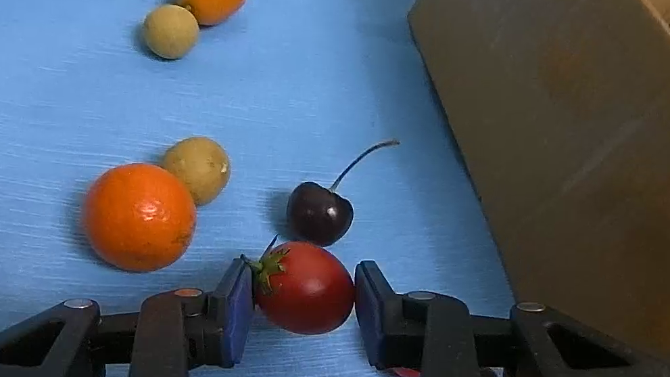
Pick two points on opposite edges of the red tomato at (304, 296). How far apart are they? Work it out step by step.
Real span ≈ 2.9 cm
Endpoints: (300, 241), (308, 334)
Span in the image = sqrt((308 - 300)^2 + (334 - 241)^2) = 93 px
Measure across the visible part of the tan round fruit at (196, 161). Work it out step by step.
Real span ≈ 2.5 cm
Endpoints: (179, 142), (221, 190)
Span in the image = sqrt((221 - 179)^2 + (190 - 142)^2) = 64 px
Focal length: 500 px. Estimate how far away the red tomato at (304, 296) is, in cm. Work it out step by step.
Distance from the camera = focal length * real span / span in the image = 500 * 2.9 / 93 = 15.6 cm
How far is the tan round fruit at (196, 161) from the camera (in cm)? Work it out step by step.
Distance from the camera = focal length * real span / span in the image = 500 * 2.5 / 64 = 19.5 cm
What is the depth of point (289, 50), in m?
0.282
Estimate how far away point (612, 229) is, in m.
0.181
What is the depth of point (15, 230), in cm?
16.5
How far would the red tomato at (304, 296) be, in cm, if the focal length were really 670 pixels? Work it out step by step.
Distance from the camera = focal length * real span / span in the image = 670 * 2.9 / 93 = 20.9 cm
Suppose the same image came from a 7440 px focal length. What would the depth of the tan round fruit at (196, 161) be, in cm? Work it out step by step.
Distance from the camera = focal length * real span / span in the image = 7440 * 2.5 / 64 = 290.6 cm
